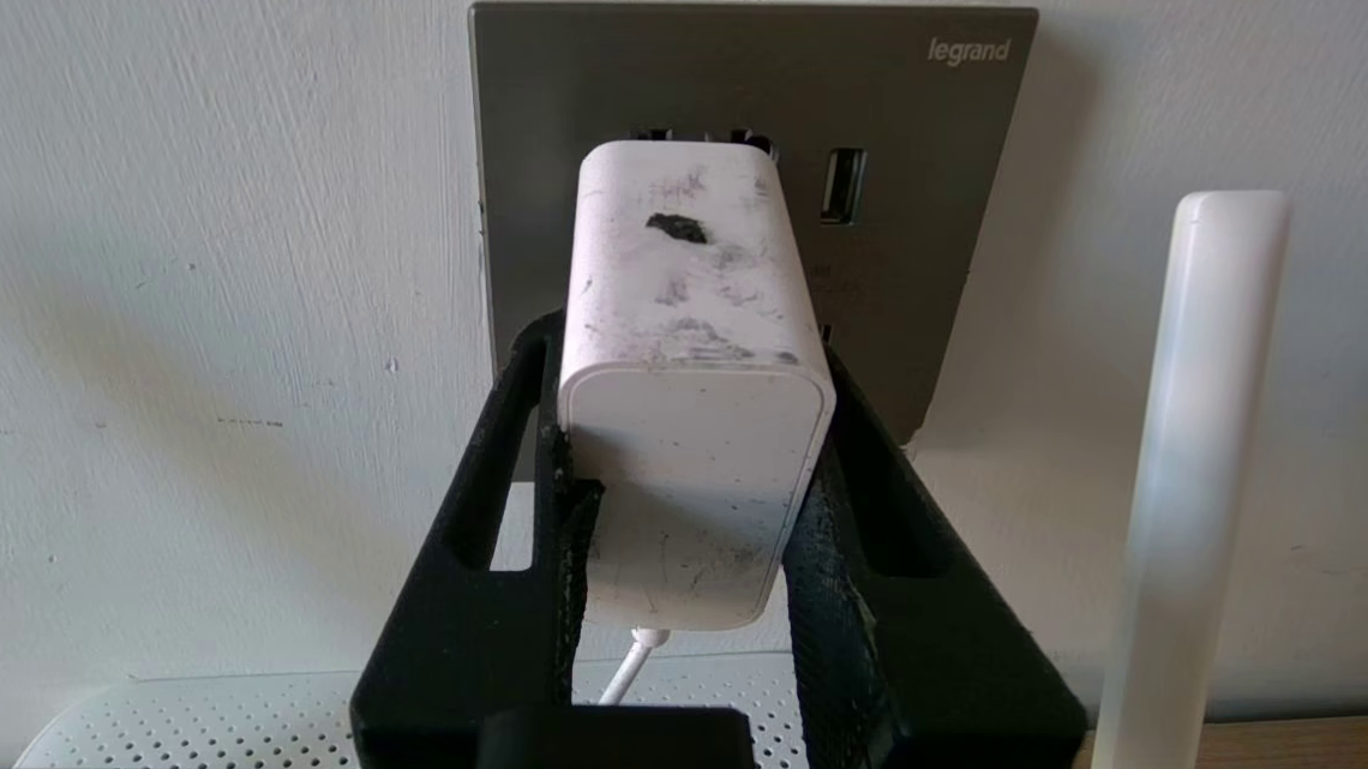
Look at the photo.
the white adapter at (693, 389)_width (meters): 0.030
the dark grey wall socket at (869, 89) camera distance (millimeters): 126
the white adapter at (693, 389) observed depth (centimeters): 8.7
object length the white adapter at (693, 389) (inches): 2.9
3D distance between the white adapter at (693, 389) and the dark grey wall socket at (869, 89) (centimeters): 7.0
